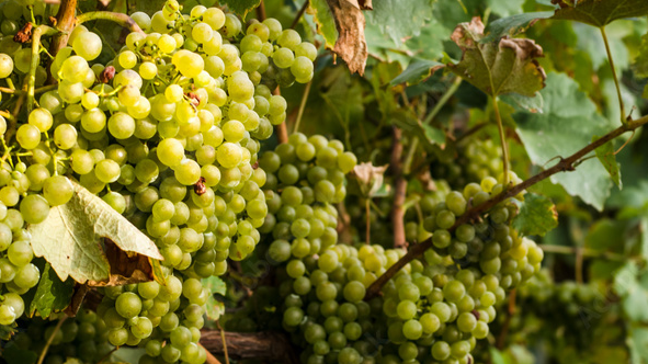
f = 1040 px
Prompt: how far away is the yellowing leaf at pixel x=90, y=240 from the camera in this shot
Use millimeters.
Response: 399

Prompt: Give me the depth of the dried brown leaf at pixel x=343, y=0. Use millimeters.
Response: 514

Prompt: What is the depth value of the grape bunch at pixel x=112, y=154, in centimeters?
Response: 41.0

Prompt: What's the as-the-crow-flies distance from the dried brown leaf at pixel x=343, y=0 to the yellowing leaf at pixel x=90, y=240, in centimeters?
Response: 19.0

